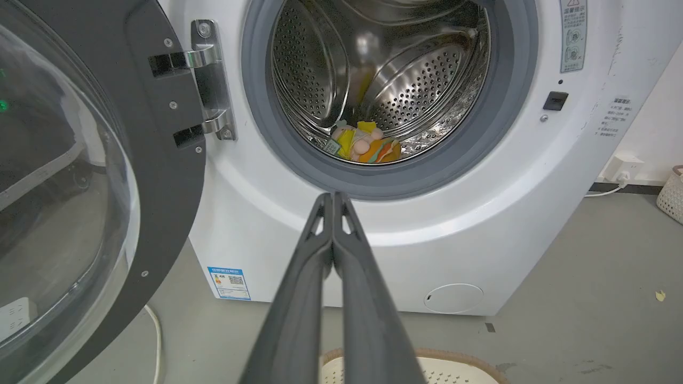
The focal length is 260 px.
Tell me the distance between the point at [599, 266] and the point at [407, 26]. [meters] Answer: 0.824m
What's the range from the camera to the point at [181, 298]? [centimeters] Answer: 59.0cm
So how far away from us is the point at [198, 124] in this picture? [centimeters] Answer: 29.1cm
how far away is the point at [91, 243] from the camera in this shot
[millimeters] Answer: 247mm
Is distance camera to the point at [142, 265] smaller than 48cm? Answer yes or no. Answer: yes
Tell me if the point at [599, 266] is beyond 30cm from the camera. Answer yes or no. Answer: yes
